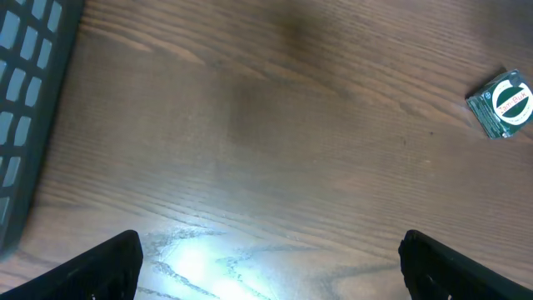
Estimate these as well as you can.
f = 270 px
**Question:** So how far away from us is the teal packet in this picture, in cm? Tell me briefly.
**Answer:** Depth: 32.9 cm.

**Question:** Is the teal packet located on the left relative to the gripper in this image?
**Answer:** No.

